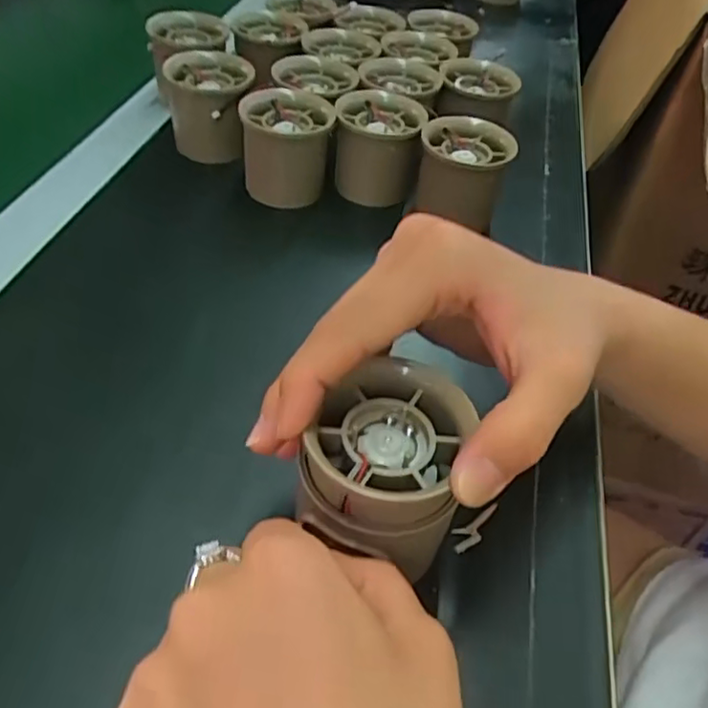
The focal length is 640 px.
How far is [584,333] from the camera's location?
0.215 meters

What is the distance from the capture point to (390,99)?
412 mm

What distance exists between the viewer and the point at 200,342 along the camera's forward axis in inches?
16.89

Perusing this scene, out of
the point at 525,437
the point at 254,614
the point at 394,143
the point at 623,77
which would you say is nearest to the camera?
the point at 254,614

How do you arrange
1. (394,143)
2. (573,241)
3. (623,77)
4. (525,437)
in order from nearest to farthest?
(525,437) < (394,143) < (573,241) < (623,77)

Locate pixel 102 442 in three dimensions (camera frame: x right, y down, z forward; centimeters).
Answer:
(-16.7, 5.9, 42.6)

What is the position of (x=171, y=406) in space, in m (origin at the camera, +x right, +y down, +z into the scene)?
(-0.124, 0.035, 0.435)

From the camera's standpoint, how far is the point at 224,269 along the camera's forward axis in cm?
42.2

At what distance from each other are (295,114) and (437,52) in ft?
0.488

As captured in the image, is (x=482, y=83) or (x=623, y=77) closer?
(x=482, y=83)

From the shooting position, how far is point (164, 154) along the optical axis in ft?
1.436

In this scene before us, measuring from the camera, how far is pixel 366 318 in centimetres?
19.3

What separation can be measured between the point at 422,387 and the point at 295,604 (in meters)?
0.094

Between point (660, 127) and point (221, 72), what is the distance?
0.297 metres

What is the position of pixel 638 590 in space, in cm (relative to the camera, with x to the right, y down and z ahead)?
(19.1, 15.9, 43.1)

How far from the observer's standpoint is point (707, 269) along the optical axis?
47.3 centimetres

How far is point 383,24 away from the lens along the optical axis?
0.515 m

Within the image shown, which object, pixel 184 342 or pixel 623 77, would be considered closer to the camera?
pixel 184 342

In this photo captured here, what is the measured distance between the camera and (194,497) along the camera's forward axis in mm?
435

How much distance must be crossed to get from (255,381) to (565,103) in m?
0.371

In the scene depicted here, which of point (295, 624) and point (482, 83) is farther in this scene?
point (482, 83)

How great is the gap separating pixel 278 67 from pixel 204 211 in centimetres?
10.7

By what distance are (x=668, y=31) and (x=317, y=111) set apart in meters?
0.553
